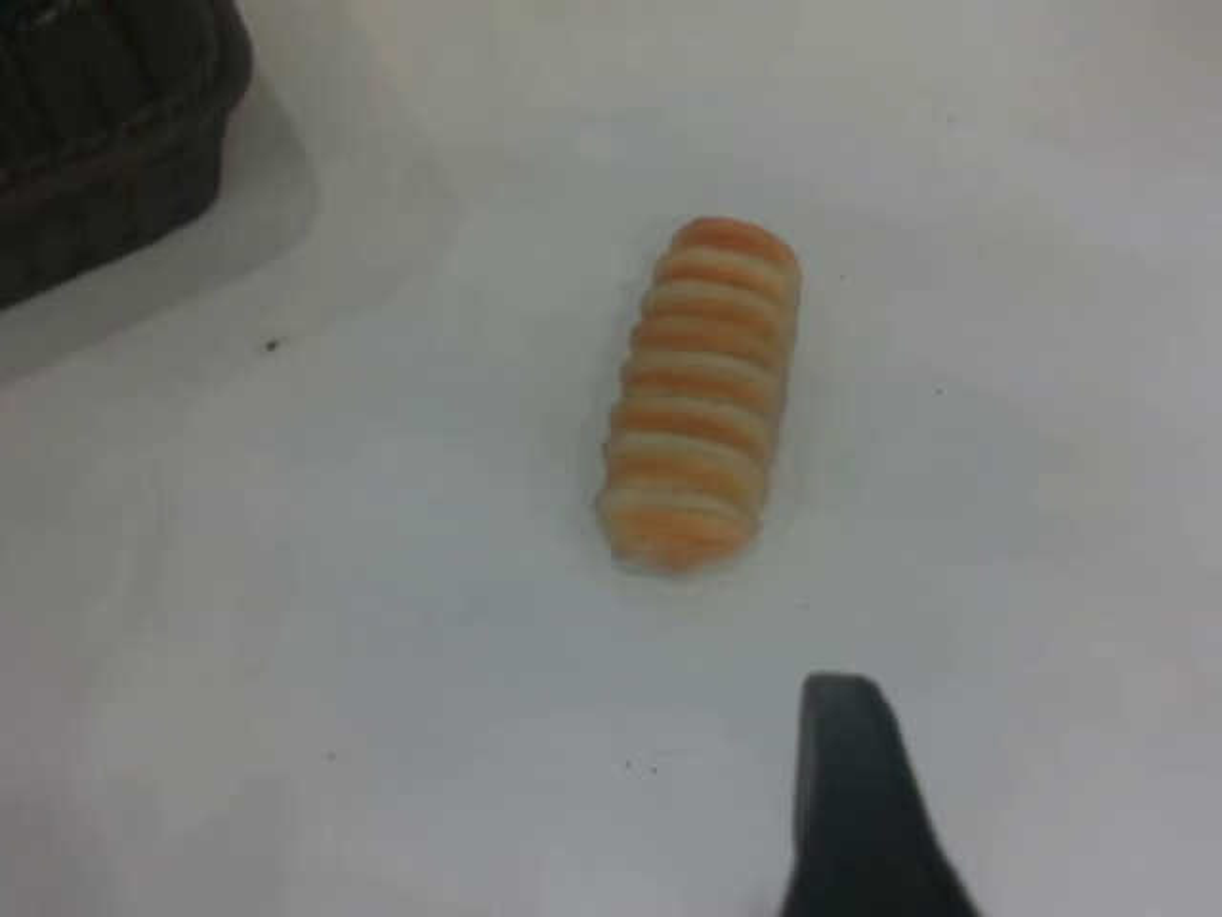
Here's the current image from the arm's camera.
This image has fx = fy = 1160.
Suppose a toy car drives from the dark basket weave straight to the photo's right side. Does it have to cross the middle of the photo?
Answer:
Yes
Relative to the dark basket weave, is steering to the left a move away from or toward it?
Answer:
Toward
